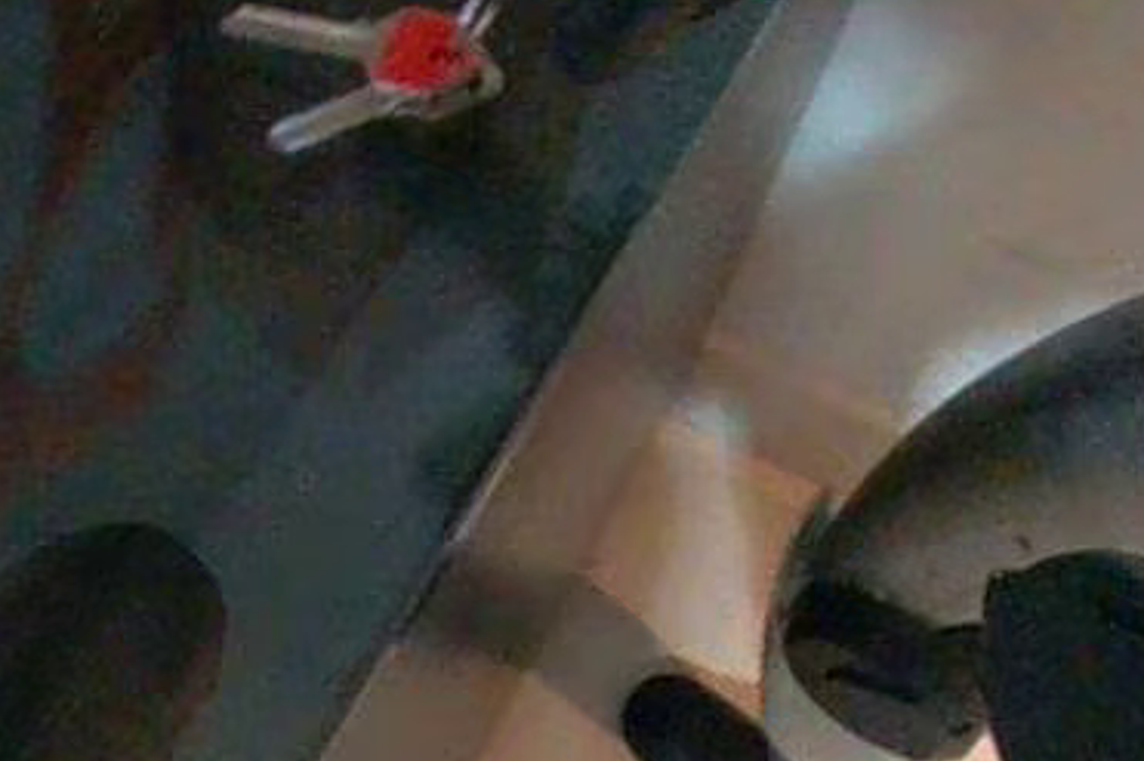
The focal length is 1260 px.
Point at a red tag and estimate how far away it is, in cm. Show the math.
Pixel: (423, 56)
Edge pixels: (384, 44), (475, 59)
Span in pixels = √((475 − 384)² + (59 − 44)²) = 92 px
Real span ≈ 1.9 cm
Distance from the camera = focal length × real span / span in pixels = 1260 × 1.9 / 92 = 26.0 cm
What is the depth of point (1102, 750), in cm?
8.7
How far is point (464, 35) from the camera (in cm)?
26.9
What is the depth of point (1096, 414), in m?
0.332
